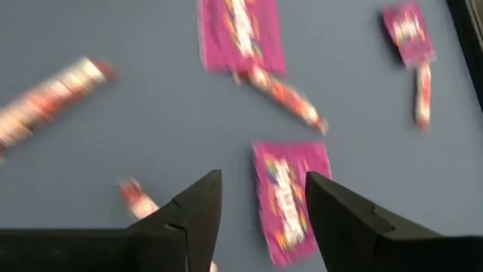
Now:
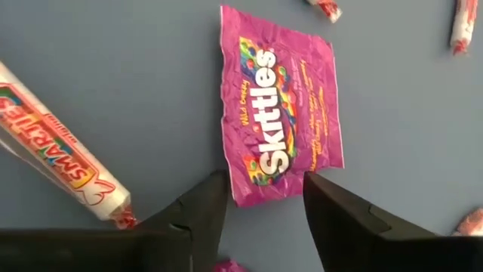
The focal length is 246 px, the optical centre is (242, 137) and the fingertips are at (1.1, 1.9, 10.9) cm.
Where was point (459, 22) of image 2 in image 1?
[419, 101]
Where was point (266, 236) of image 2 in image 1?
out of view
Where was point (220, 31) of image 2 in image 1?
[255, 160]
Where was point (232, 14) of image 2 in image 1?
[261, 149]
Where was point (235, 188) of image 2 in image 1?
[272, 254]
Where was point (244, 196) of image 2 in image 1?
[278, 259]
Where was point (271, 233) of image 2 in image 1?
out of view
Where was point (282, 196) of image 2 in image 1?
[302, 256]
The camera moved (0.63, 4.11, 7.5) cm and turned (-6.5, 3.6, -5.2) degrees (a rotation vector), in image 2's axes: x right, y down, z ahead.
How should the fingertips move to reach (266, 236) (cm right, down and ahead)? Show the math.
Same point in image 1: out of view, so can't triangulate
Depth: about 11.6 cm
Right of the camera = (x - centre x) * depth / focal length = (266 - 242) * 11.6 / 246 = 1.1 cm
Down from the camera = (y - centre y) * depth / focal length = (236 - 137) * 11.6 / 246 = 4.7 cm
Offset = (right, down, depth) - fingertips = (1.1, 4.7, 11.6) - (1.1, 1.9, 10.9) = (0.0, 2.8, 0.7) cm
Would closing now pinch that exact spot? no
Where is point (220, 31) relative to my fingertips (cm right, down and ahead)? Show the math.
Same point in image 1: (255, 160)
Lens distortion: small
With the camera's turn undone = (255, 160) rotated by (6.5, -3.6, 5.2) degrees = (239, 132)
Shift in y = 132 - 31 = 101 px
Pixels from centre = 132 - 137 = -5 px
Depth = (focal length * move down - pixels from centre * move ahead) / shift = (246 * 4.11 - (-5) * 7.5) / 101 = (1011.06 - (-37.5)) / 101 = 1048.56 / 101 = 10.4 cm
Right of the camera = (x - centre x) * depth / focal length = (220 - 242) * 10.4 / 246 = -0.9 cm
Down from the camera = (y - centre y) * depth / focal length = (31 - 137) * 10.4 / 246 = -4.5 cm
Offset = (right, down, depth) - fingertips = (-0.9, -4.5, 10.4) - (1.1, 1.9, 10.9) = (-2.0, -6.4, -0.5) cm
Would closing now pinch that exact spot? no
